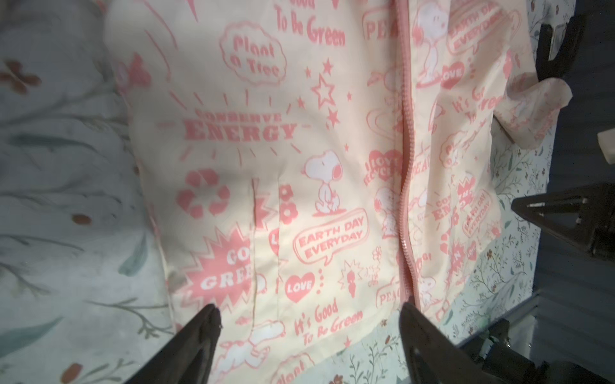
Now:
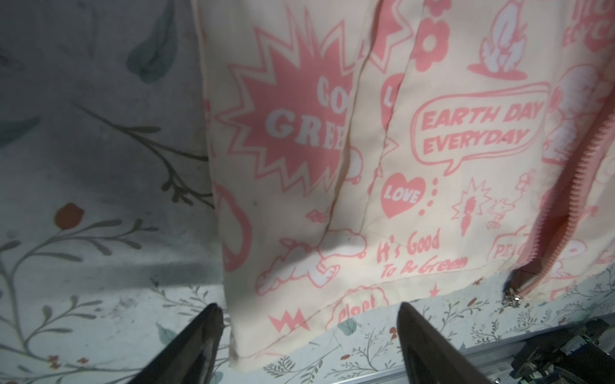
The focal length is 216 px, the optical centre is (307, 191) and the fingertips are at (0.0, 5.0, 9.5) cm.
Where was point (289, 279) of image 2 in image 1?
[231, 369]
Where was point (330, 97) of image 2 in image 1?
[236, 255]
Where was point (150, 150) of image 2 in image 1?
[130, 312]
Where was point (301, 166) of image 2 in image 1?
[225, 298]
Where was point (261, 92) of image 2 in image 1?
[196, 275]
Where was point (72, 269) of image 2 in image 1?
out of view
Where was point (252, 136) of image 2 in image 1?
[194, 293]
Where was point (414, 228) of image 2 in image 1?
[316, 304]
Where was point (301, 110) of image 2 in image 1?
[219, 272]
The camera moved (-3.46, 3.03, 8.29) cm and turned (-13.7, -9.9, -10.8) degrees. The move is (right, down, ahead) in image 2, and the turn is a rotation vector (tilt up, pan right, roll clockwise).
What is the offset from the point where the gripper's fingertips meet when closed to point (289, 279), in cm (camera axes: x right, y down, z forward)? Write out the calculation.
Match in image 1: (231, 369)
Lens distortion: small
Corrected for the turn = (231, 369) rotated by (13.7, 9.9, 10.8) degrees = (256, 279)
Shift in x = 256 - 289 = -33 px
Pixels from centre = 256 - 307 = -51 px
Depth = (focal length * move right - pixels from centre * move ahead) / shift = (216 * (-3.46) - (-51) * 8.29) / (-33) = (-747.36 - (-422.79)) / (-33) = -324.57 / (-33) = 9.8 cm
Right of the camera ≈ -0.8 cm
Down from the camera ≈ 3.8 cm
From the fingertips = (right, down, depth) - fingertips = (-0.8, 3.8, 9.8) - (0.0, 5.0, 9.5) = (-0.8, -1.2, 0.3) cm
If I closed now, would that point be between the fingertips? maybe
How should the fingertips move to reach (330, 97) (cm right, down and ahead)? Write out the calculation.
Match in image 1: (236, 255)
Lens distortion: small, but non-square pixels can throw off triangulation
Depth by eye ≈ 8.5 cm
Right of the camera ≈ 0.9 cm
Down from the camera ≈ -3.5 cm
From the fingertips = (right, down, depth) - fingertips = (0.9, -3.5, 8.5) - (0.0, 5.0, 9.5) = (0.9, -8.5, -1.0) cm
If I closed now, would that point be between the fingertips? no
